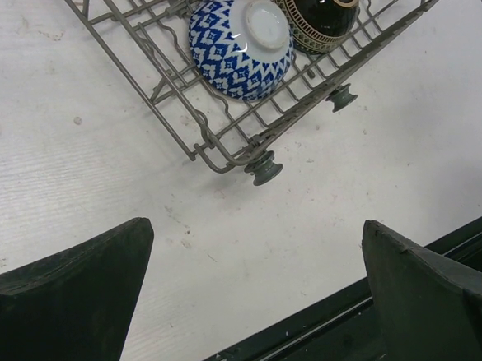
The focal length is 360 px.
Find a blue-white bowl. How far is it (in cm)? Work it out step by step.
Position in the image: (240, 33)
Endpoints: (195, 11), (285, 73)
Size in the image = √((285 − 195)² + (73 − 11)²) = 109 px
Physical size ≈ 10.6 cm
Distance from the camera = focal length × physical size ÷ size in the image = 360 × 10.6 ÷ 109 = 35.0 cm
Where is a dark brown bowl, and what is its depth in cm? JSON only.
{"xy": [317, 4], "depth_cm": 38.4}
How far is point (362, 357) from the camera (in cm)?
42.2
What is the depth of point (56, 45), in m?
0.306
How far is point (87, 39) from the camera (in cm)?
31.9
